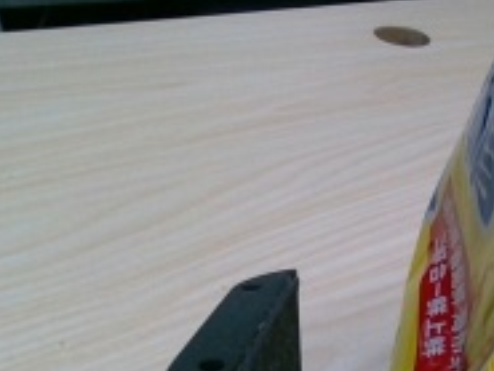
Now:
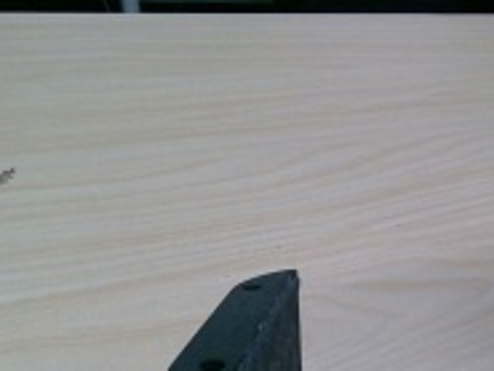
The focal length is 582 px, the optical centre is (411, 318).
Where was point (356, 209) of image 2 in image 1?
[170, 272]
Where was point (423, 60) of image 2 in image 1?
[273, 66]
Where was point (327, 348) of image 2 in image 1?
out of view
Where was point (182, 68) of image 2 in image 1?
out of view
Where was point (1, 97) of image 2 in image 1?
out of view
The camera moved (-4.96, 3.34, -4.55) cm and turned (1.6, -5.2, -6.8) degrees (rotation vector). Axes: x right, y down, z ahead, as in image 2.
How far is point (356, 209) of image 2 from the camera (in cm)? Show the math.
In image 1: (170, 272)
Lens distortion: small
Corrected for the turn = (170, 272) rotated by (-1.6, 5.2, 6.8) degrees = (236, 265)
Parallax in x = 236 - 356 = -120 px
Pixels from centre = 236 - 411 = -175 px
Depth = (focal length * move right - pixels from centre * move ahead) / parallax = (582 * (-4.96) - (-175) * (-4.55)) / (-120) = (-2886.72 - 796.25) / (-120) = -3682.97 / (-120) = 30.7 cm
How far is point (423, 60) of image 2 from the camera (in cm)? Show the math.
In image 1: (273, 66)
Lens distortion: small
Corrected for the turn = (273, 66) rotated by (-1.6, 5.2, 6.8) degrees = (358, 78)
Parallax in x = 358 - 423 = -65 px
Pixels from centre = 358 - 411 = -53 px
Depth = (focal length * move right - pixels from centre * move ahead) / parallax = (582 * (-4.96) - (-53) * (-4.55)) / (-65) = (-2886.72 - 241.15) / (-65) = -3127.87 / (-65) = 48.1 cm
